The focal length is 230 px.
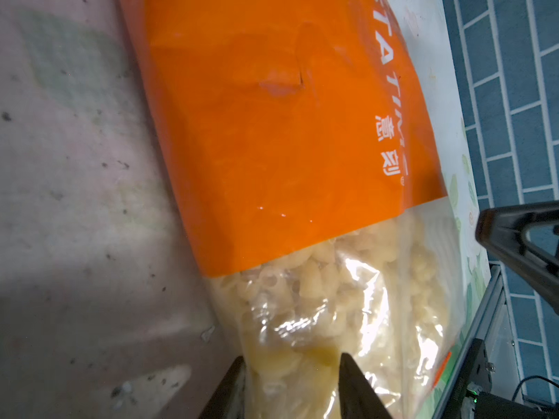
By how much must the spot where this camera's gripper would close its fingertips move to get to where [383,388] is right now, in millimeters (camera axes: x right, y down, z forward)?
(45, 21, 13)

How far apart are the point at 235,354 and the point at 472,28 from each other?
589 mm

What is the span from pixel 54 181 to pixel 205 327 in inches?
2.75

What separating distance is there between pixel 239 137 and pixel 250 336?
0.205ft

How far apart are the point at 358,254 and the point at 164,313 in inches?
3.24

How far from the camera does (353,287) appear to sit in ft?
0.319

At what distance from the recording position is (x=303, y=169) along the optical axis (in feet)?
0.278

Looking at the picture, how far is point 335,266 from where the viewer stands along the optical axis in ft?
0.316

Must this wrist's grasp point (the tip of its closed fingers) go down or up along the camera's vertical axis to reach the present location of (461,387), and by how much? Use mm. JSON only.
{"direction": "down", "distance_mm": 126}

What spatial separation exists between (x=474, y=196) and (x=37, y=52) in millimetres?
515

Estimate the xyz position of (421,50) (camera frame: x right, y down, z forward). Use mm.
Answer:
(181, -187, 304)

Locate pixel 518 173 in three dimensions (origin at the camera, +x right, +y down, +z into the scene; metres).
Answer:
(0.424, -0.060, 0.399)

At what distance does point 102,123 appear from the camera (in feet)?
0.292

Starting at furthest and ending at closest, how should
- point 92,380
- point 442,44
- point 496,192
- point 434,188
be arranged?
point 496,192
point 442,44
point 434,188
point 92,380

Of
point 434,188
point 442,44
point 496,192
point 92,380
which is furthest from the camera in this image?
point 496,192

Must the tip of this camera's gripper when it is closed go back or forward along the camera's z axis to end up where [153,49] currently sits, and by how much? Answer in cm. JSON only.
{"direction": "back", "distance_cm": 1.7}

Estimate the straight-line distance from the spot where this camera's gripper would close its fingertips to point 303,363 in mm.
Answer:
10

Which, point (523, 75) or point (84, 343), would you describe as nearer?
point (84, 343)

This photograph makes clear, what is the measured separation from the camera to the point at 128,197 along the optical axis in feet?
0.294

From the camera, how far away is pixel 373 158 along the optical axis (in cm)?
10.7

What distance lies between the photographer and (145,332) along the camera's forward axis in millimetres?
85

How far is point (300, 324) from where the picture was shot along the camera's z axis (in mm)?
85

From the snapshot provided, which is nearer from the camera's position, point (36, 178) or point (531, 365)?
point (36, 178)

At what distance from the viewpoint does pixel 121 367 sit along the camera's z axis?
3.13 inches

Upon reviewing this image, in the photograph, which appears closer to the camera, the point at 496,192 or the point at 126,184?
the point at 126,184

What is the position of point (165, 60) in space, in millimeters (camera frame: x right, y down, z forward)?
(-32, -39, 73)

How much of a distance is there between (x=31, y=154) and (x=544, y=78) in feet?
1.937
